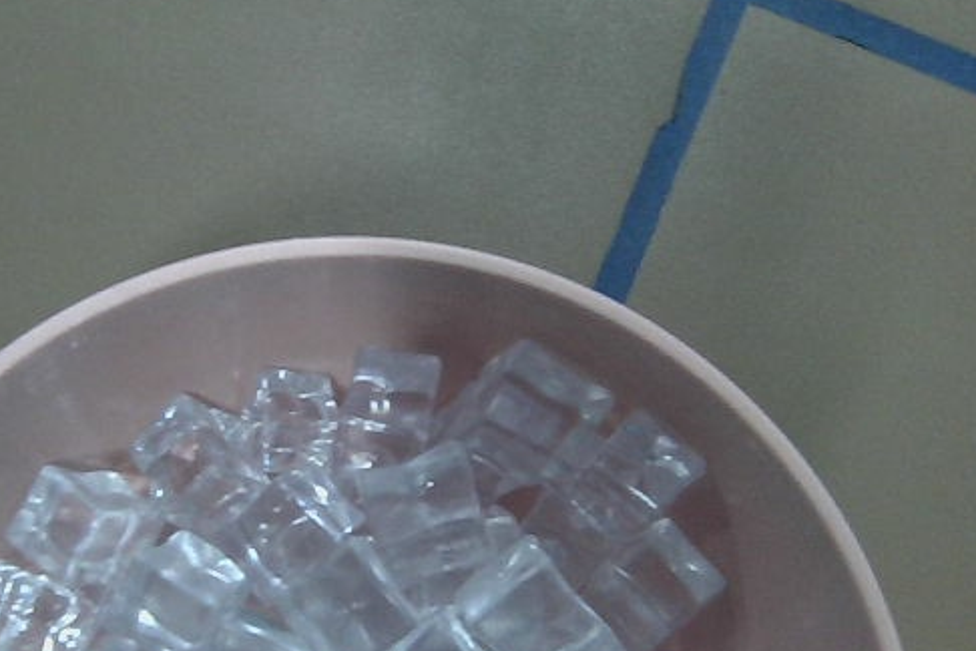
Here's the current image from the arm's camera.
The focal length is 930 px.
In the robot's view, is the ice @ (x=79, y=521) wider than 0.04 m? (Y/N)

N

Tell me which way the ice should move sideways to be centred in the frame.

right

